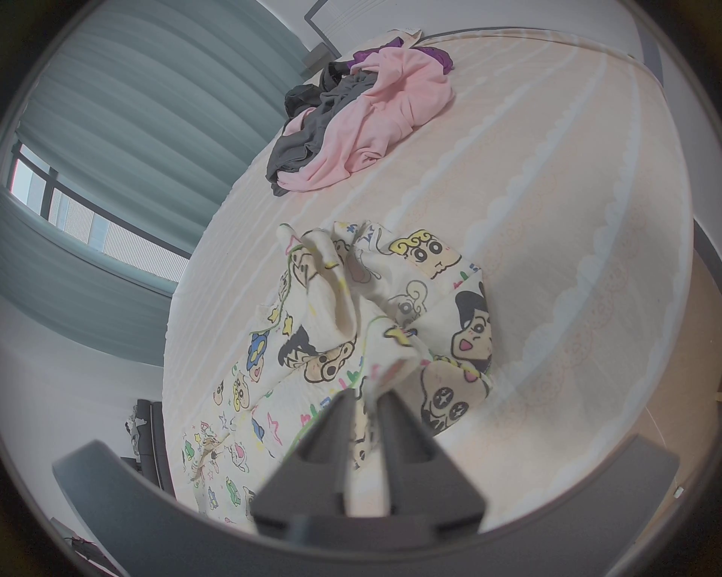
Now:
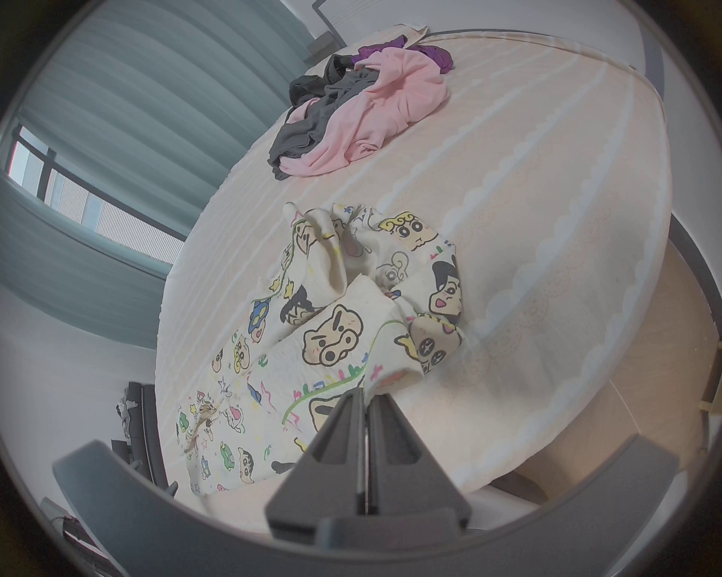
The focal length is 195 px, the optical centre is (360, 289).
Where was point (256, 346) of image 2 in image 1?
[255, 385]
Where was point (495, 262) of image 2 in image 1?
[531, 289]
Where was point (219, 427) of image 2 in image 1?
[223, 461]
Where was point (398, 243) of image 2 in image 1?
[414, 270]
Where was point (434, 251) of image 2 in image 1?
[458, 278]
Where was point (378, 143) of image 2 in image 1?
[381, 150]
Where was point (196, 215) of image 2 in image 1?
[200, 234]
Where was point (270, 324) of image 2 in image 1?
[269, 363]
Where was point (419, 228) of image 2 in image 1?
[438, 249]
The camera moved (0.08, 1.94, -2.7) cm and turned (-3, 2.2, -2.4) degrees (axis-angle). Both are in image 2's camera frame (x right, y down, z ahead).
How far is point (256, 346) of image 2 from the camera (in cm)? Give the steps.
Match in image 1: (255, 385)
Lens distortion: too large to triangulate
Estimated depth ≈ 19.3 cm
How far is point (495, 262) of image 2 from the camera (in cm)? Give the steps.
Match in image 1: (531, 289)
Lens distortion: too large to triangulate
Estimated depth ≈ 12.6 cm
